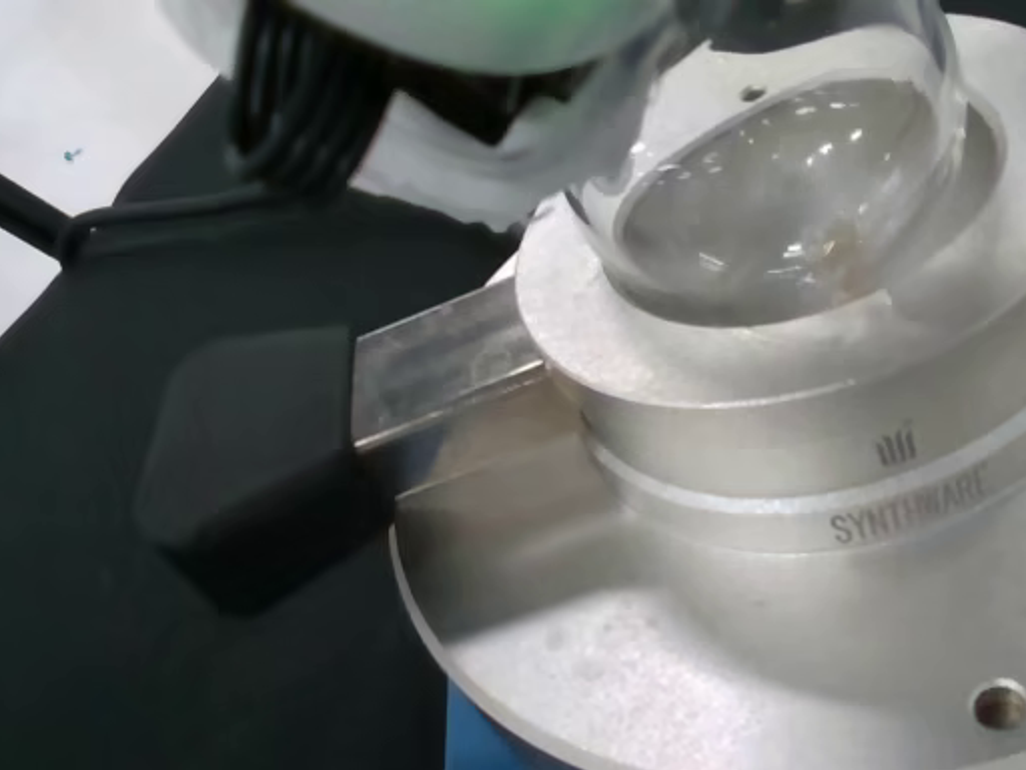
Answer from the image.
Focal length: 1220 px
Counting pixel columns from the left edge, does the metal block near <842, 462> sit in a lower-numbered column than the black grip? no
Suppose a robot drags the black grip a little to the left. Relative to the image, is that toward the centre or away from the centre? away from the centre
